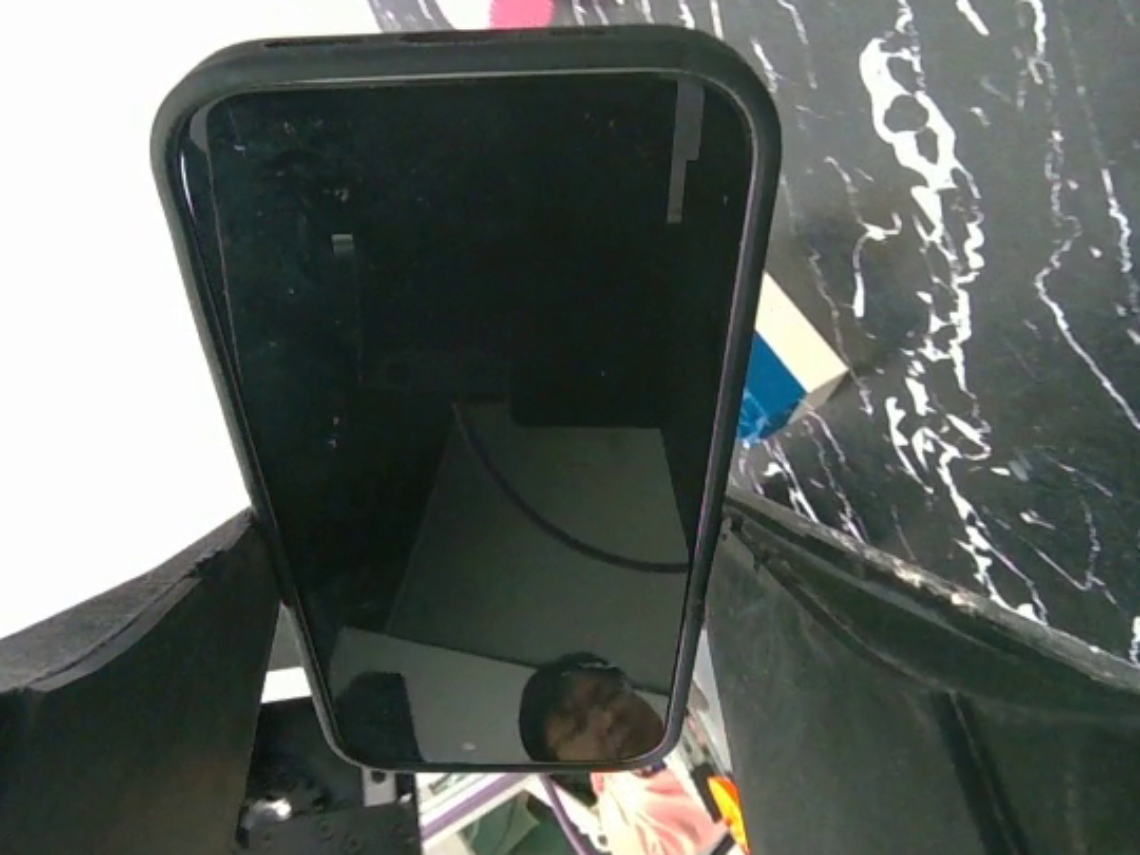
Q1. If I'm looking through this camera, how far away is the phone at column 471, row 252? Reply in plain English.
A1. The camera is separated from the phone at column 471, row 252 by 0.109 meters.

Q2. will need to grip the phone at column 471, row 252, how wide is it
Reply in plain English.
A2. The phone at column 471, row 252 has a width of 0.075 meters.

